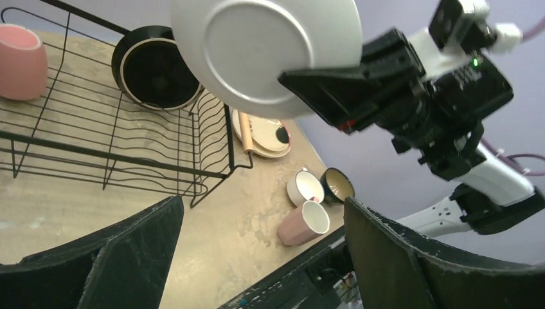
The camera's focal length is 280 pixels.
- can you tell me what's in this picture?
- a wrist camera view shows a wire dish rack and some cups on a light wooden surface, with another black and white robot arm by a white plate.
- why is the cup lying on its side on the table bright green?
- it's pink, not green.
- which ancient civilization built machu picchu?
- the inca built machu picchu.
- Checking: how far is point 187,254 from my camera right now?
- 52.8 centimetres
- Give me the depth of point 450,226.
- 52.7 centimetres
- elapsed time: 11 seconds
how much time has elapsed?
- 11 seconds have elapsed.
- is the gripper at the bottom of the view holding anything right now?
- no, its dark fingers are open and don't seem to be holding anything.
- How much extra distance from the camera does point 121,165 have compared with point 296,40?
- 29.3 centimetres
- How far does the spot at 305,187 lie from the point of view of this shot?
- 77.8 centimetres
